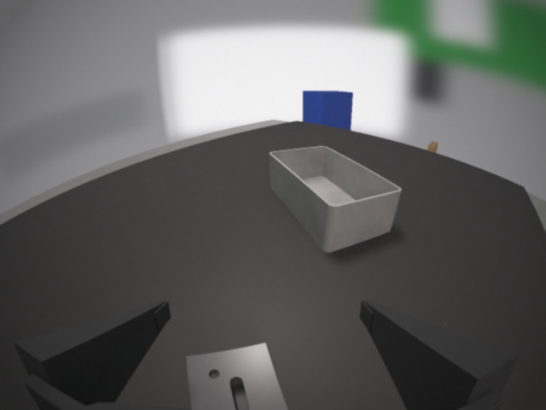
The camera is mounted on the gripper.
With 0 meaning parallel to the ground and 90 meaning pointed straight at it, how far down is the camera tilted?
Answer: about 30 deg
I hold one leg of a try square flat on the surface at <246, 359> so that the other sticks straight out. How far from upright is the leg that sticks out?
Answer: about 0 deg
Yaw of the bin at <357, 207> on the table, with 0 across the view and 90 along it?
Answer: about 70 deg
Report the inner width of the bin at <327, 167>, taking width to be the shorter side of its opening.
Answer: about 119 mm
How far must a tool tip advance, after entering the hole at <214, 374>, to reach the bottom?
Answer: about 5 mm
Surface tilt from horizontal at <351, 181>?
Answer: about 90 deg
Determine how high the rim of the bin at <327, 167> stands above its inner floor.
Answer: about 66 mm
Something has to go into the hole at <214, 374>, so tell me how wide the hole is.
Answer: about 8 mm
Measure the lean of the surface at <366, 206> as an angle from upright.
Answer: about 0 deg
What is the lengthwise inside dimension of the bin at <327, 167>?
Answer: about 213 mm
